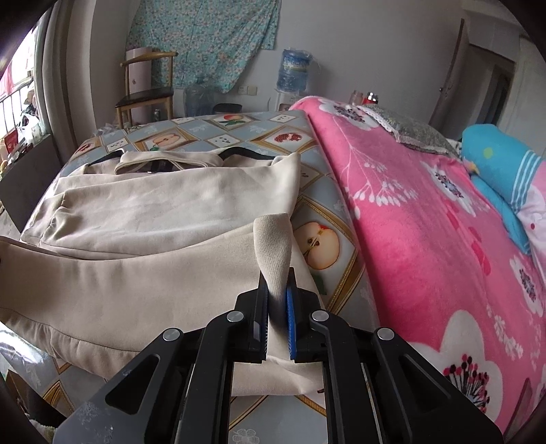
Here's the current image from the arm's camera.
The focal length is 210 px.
Which is at less depth: the spot at 275,330 or the fluffy pink flowered blanket seen at 427,222? Answer in a sentence.
Between the spot at 275,330 and the fluffy pink flowered blanket seen at 427,222, the one closer to the camera is the spot at 275,330.
Depth to the spot at 332,206, please. Answer in a sentence.
The spot at 332,206 is at a depth of 29.3 centimeters.
I want to know how far the spot at 181,225 is from the camera. Answer in a sentence.
Relative to the camera, the spot at 181,225 sits at a depth of 22.7 centimeters.
Could you estimate how far the spot at 213,72 is from the camera? Answer in a sentence.
The spot at 213,72 sits 141.2 centimeters from the camera.
Measure the straight-line distance from the fluffy pink flowered blanket seen at 427,222 to the spot at 332,206. Answer in a sentence.
Going straight from the fluffy pink flowered blanket seen at 427,222 to the spot at 332,206 covers 17.2 centimeters.
Of the two, the spot at 234,276 and the spot at 300,359, which is closest to the camera? Answer in a sentence.
Of the spot at 234,276 and the spot at 300,359, the lower depth value goes to the spot at 300,359.
